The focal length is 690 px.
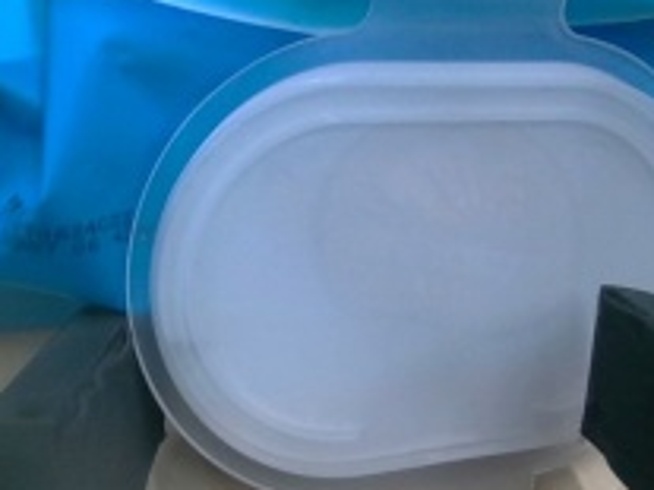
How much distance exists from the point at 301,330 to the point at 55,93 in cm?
4.7

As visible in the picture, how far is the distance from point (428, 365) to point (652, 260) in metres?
0.035

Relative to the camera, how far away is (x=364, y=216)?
0.085m

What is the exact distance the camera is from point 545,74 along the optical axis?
86 millimetres

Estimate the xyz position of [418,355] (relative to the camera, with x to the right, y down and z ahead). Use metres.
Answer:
(0.012, 0.015, 0.090)

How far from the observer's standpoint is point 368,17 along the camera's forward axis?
0.092m

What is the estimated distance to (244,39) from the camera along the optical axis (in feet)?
0.273

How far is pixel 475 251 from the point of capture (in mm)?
89

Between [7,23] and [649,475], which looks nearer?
[649,475]

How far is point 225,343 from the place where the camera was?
85 mm

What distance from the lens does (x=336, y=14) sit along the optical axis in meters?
0.088

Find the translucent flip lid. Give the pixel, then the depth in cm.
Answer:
(421, 292), 8.8 cm

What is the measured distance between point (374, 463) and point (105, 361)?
0.143ft

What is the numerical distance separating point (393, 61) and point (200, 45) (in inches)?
0.92

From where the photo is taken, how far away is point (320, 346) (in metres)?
0.087

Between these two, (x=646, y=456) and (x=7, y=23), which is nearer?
(x=646, y=456)

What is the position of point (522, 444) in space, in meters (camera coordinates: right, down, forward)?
(0.030, 0.030, 0.103)
